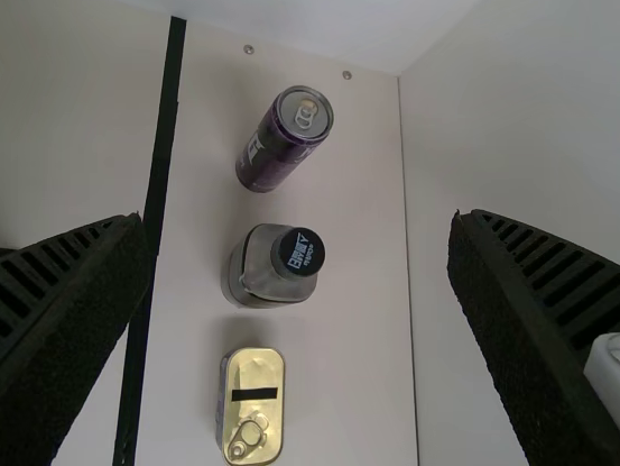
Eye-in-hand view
Input: Quick check: the can at (298,120) wider than 10 cm? Answer yes or no.
Output: No
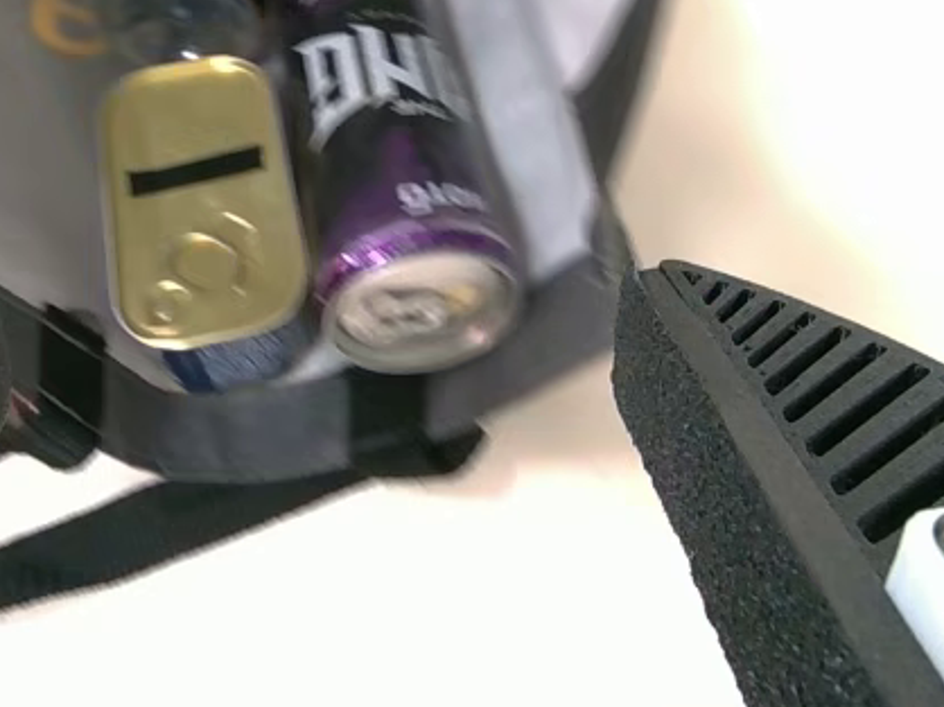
Input: Quick check: the gold-lidded tin at (204,222) wider than 8 cm? Answer yes or no.
Output: No
